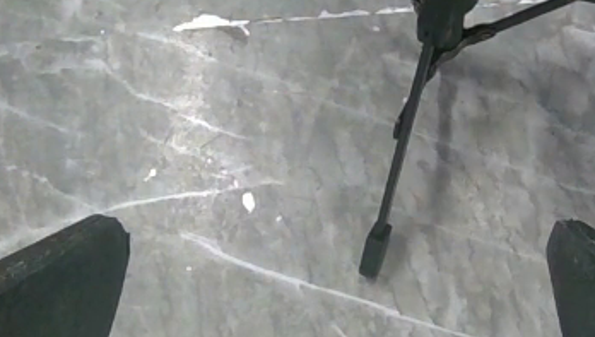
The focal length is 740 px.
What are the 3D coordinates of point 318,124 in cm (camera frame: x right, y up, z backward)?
(1.0, 2.0, -33.1)

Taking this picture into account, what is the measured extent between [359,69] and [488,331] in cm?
12.6

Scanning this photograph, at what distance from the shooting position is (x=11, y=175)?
13.74 inches

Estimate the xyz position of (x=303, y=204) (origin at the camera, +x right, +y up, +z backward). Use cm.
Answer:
(0.3, -1.5, -32.4)

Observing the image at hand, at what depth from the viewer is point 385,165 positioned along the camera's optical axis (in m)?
0.322

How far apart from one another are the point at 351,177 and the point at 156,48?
0.111 m

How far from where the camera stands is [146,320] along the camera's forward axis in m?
0.325

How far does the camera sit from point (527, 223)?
12.10 inches

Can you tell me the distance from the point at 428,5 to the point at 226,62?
120 mm

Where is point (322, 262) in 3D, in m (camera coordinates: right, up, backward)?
(0.011, -0.040, -0.318)

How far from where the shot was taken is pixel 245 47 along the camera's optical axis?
34.5 centimetres

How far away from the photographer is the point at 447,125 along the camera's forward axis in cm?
32.2

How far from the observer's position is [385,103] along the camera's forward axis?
1.077ft

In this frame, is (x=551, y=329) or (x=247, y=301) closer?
(x=551, y=329)

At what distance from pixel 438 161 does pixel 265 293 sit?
0.093 metres

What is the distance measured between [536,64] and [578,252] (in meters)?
0.211

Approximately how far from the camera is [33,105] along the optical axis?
35.5 cm

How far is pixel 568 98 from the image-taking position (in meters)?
0.316

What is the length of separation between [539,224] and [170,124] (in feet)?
0.555
